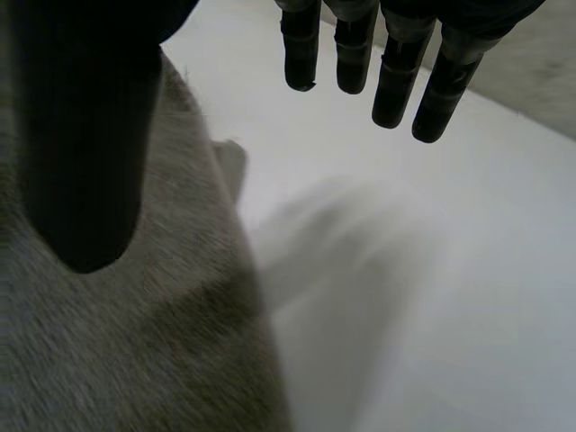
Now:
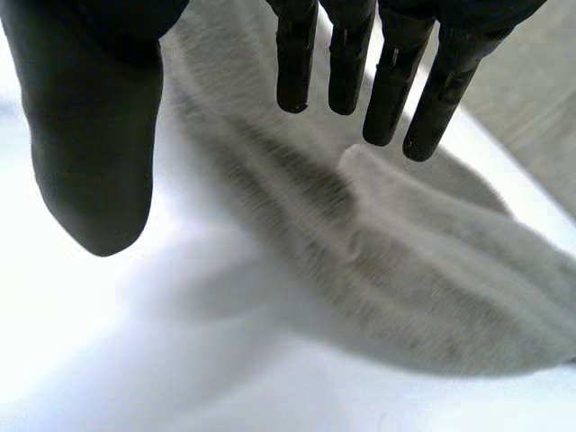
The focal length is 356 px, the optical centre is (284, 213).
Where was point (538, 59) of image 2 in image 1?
out of view
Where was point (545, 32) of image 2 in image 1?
out of view
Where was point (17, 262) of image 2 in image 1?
out of view
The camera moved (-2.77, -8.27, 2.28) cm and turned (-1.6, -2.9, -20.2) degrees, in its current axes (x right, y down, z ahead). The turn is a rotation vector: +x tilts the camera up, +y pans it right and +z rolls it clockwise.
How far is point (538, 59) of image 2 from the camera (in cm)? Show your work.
Same point in image 1: out of view, so can't triangulate
Estimated depth ≈ 54.6 cm
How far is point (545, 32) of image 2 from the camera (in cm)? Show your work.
Same point in image 1: out of view, so can't triangulate
Estimated depth ≈ 53.5 cm
